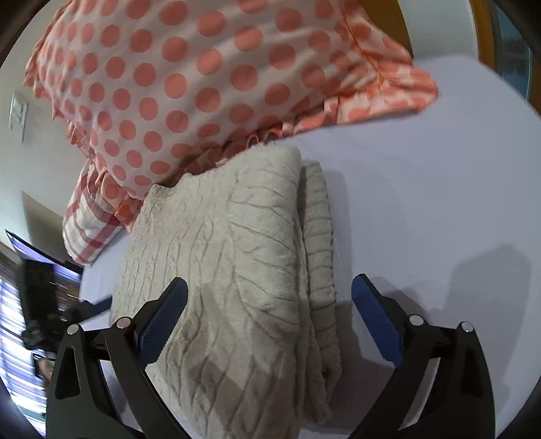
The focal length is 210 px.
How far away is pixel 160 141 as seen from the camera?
8.44 inches

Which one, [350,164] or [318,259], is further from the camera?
[350,164]

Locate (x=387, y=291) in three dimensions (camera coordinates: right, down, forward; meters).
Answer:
(0.073, 0.045, 0.110)

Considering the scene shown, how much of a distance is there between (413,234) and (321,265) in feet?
0.22

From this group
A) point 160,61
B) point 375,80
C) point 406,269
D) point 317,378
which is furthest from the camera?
point 375,80

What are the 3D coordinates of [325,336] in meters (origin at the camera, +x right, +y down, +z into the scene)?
(0.032, 0.068, 0.104)

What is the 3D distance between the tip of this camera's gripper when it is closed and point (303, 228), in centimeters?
3.8

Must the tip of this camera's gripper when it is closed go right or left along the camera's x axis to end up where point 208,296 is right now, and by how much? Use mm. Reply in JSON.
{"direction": "left", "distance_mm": 39}

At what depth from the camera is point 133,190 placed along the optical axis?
0.28 metres

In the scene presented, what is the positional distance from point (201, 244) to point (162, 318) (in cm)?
7.3

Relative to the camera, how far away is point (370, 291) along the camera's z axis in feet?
0.29

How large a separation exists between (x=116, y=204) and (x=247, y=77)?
31.3 cm

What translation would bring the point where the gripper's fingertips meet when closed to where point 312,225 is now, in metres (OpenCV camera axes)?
(0.027, -0.033, 0.008)

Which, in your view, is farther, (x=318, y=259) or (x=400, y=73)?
(x=400, y=73)

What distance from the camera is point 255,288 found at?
10.2 centimetres

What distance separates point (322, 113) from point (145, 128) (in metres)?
0.21

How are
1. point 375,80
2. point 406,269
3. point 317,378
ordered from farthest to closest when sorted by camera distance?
point 375,80, point 406,269, point 317,378

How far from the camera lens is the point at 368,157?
157 millimetres

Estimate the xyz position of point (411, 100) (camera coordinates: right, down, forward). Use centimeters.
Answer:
(14.0, -12.0, 14.5)

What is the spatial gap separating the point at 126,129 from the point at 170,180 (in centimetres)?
10.4

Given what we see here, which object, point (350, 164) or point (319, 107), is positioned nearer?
point (350, 164)

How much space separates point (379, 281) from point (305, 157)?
0.433 ft

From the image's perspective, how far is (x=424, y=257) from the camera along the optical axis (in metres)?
0.10

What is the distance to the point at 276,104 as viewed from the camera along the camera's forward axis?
0.20 metres

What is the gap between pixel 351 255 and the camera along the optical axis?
0.438ft

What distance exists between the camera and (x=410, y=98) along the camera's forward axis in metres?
0.15

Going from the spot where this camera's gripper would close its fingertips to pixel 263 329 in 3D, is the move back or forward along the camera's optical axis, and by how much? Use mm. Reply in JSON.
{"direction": "back", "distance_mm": 41}
